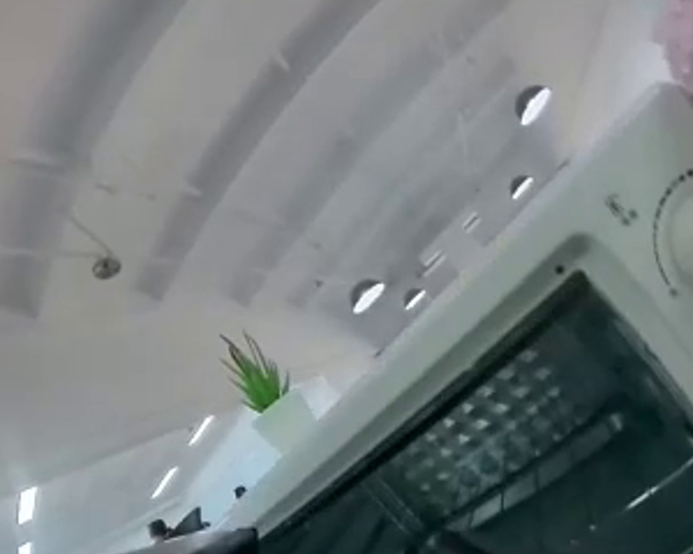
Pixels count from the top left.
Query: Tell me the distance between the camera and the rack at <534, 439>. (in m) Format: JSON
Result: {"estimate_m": 0.32}
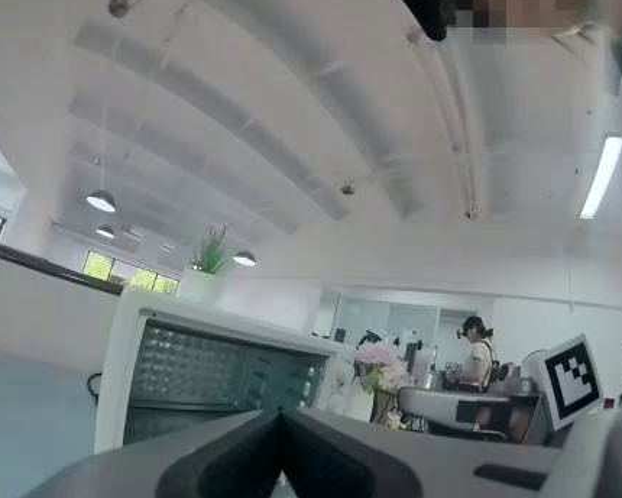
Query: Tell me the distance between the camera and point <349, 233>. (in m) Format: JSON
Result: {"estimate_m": 4.50}
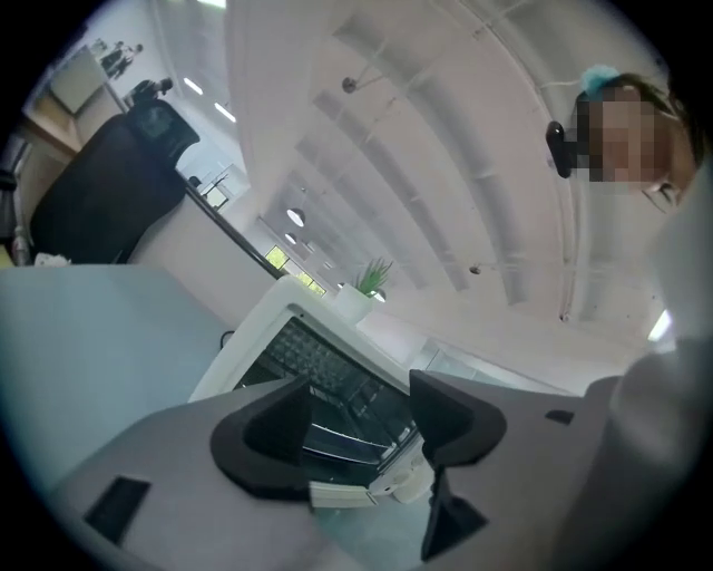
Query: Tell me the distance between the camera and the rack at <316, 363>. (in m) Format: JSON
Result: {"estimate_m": 0.40}
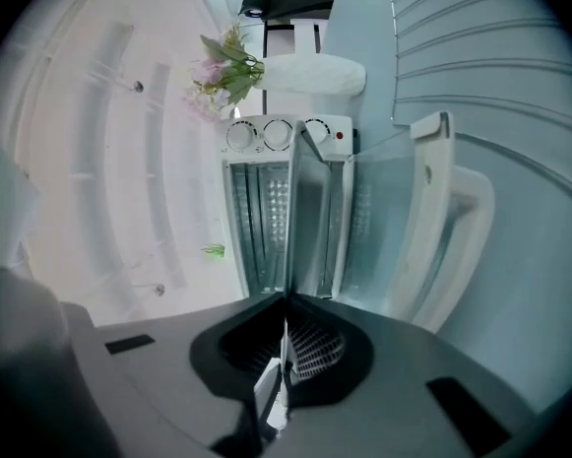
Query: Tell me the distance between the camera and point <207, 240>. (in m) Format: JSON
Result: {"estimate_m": 3.94}
